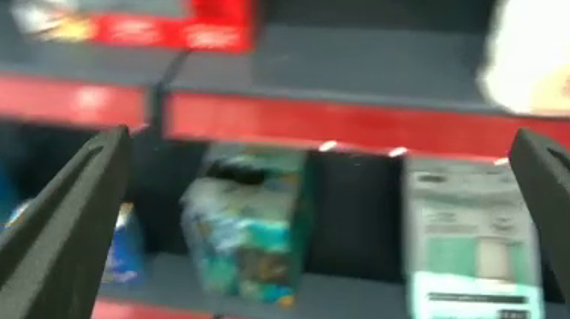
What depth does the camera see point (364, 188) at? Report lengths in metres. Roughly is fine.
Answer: Estimated at 0.81 m.
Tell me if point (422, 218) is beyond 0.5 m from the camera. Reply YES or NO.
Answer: YES
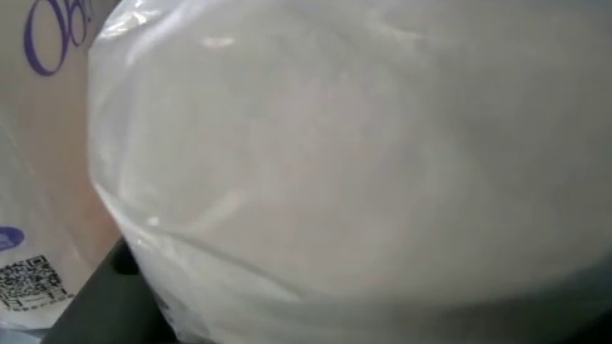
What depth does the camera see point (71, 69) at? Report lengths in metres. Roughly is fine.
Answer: Estimated at 0.12 m.
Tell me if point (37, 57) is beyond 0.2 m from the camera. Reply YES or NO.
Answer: NO
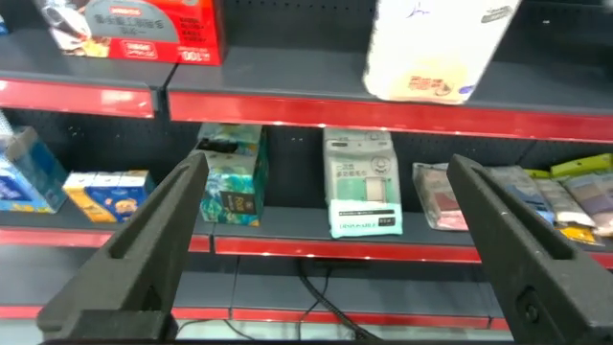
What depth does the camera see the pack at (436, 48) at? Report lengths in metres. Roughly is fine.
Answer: Estimated at 0.39 m.
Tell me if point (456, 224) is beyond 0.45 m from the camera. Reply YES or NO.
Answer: YES
